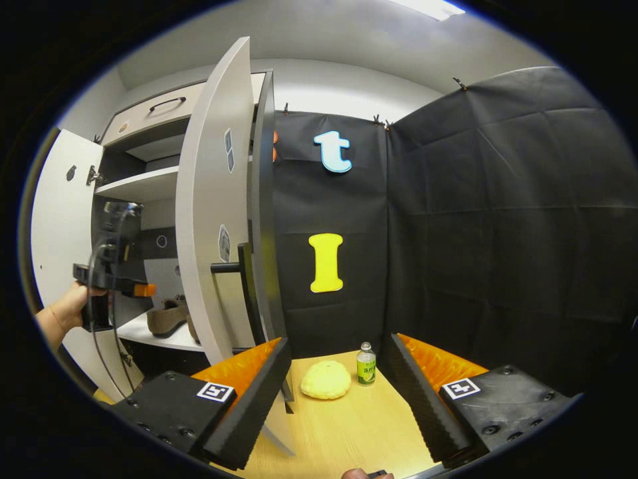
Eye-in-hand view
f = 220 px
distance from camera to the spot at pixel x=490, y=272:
55.7 centimetres.
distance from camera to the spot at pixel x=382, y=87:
116.9 centimetres.
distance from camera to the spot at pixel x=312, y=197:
105.1 centimetres.
